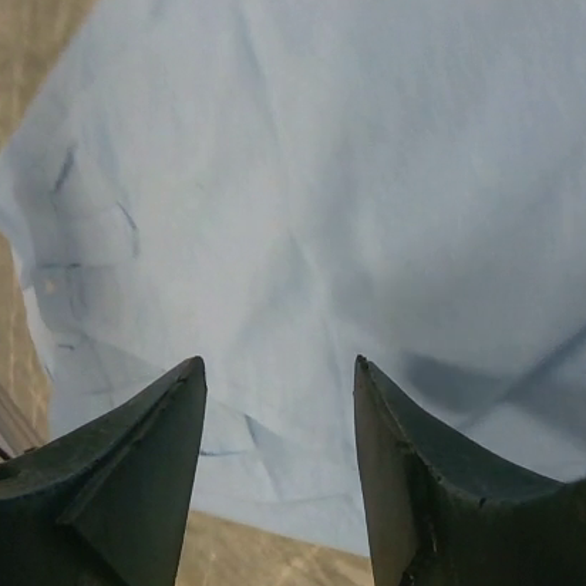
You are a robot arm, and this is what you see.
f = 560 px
How far must I translate sideways so my jaws align with the cloth near x=400, y=150, in cm? No need to be exact. Return JSON. Count right as positive. -> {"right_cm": 3}
The cloth near x=400, y=150: still ahead of the fingertips after they advance 8 centimetres in the direction they face? Return JSON. -> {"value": false}
